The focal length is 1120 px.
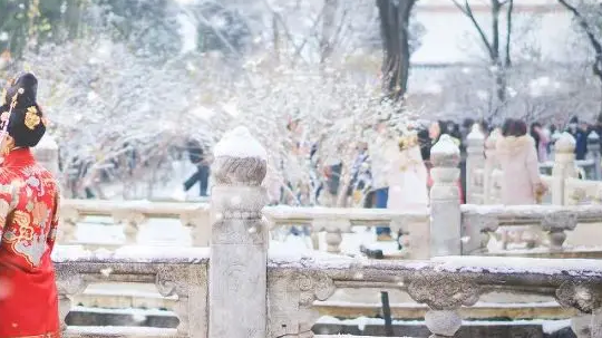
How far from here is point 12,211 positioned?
15.2 feet

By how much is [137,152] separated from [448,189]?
13897mm

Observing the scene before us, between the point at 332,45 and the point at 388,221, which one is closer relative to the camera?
the point at 388,221

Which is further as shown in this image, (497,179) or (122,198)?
(122,198)

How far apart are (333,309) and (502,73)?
22.8 metres

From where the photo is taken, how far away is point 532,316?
11085mm

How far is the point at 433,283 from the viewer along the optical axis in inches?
212

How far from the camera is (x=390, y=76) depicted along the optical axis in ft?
62.5

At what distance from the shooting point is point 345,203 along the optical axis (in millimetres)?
15703

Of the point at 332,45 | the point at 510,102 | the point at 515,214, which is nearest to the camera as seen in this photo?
the point at 515,214

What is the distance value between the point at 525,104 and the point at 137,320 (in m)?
27.4

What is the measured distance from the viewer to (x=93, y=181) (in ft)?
69.9

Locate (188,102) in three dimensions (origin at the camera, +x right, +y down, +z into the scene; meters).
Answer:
(-2.19, -1.31, 21.89)

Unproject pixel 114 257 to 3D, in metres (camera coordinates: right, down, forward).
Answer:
(-0.91, 0.43, 5.43)

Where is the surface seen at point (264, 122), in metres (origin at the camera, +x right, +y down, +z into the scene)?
(-0.50, -0.65, 15.52)

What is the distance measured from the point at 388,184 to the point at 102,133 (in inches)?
249

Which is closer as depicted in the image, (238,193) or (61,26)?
(238,193)

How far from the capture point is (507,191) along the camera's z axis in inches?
525

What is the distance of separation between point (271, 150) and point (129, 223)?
13.5ft

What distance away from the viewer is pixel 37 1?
73.2 feet

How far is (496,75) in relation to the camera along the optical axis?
3267cm

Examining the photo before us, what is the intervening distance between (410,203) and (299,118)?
2.18 metres

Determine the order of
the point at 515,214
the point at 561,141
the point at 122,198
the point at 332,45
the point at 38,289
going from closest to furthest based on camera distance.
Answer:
the point at 38,289
the point at 515,214
the point at 561,141
the point at 122,198
the point at 332,45
